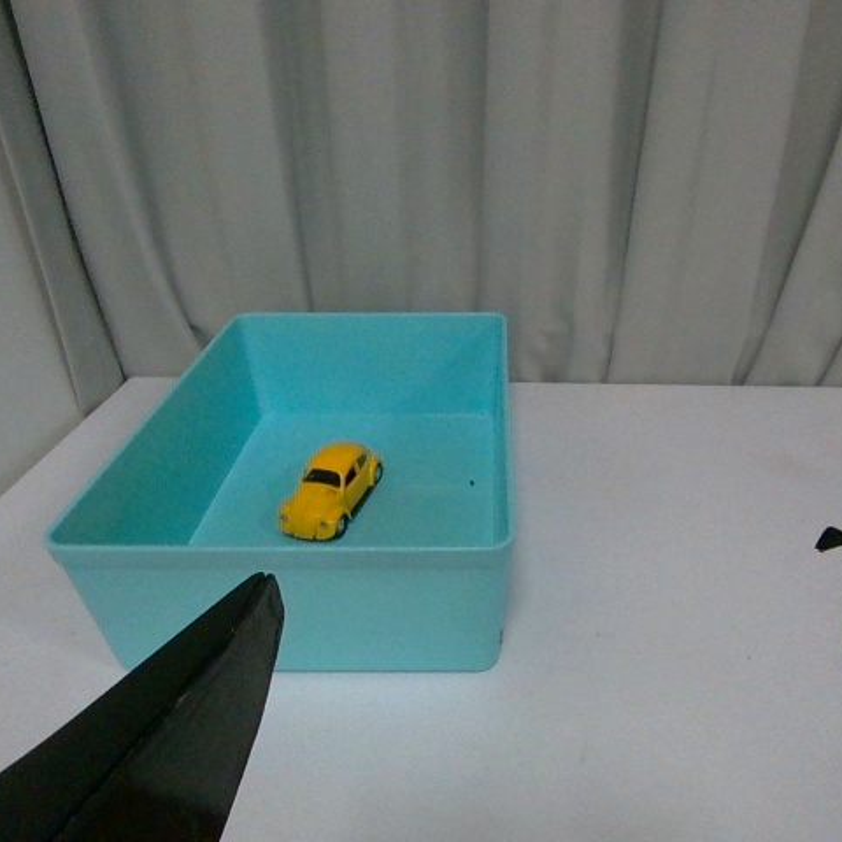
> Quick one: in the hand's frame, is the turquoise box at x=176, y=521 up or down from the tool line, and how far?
down by 0.223 m
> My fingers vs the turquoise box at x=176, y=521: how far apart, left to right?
left by 0.222 m
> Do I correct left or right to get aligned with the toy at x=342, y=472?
left
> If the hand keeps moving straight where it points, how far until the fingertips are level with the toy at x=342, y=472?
about 0.332 m
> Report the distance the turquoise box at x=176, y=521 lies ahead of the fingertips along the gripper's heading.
about 0.305 m
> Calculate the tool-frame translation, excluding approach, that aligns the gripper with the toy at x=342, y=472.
left by 0.110 m and down by 0.201 m
